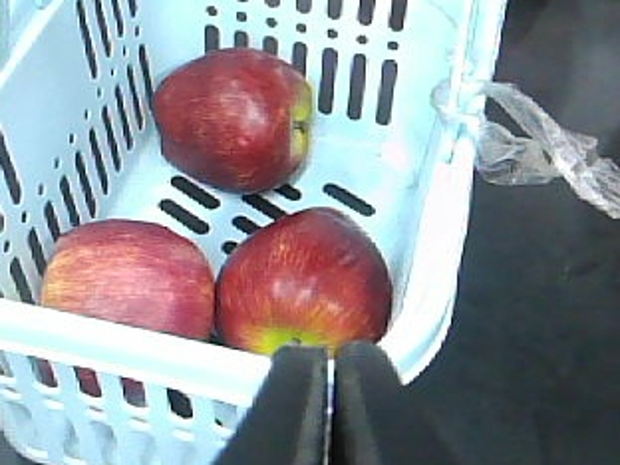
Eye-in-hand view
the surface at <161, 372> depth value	29.5 centimeters
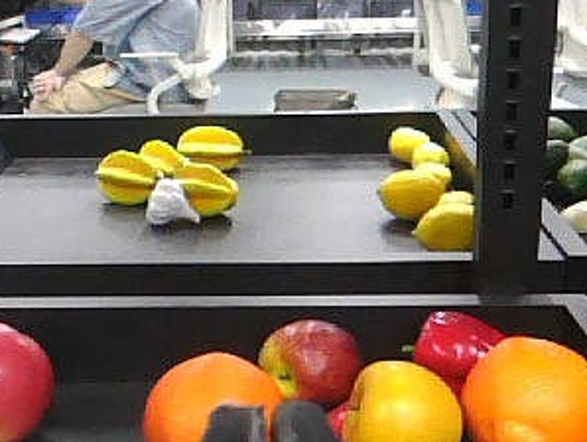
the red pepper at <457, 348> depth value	74.4 centimeters
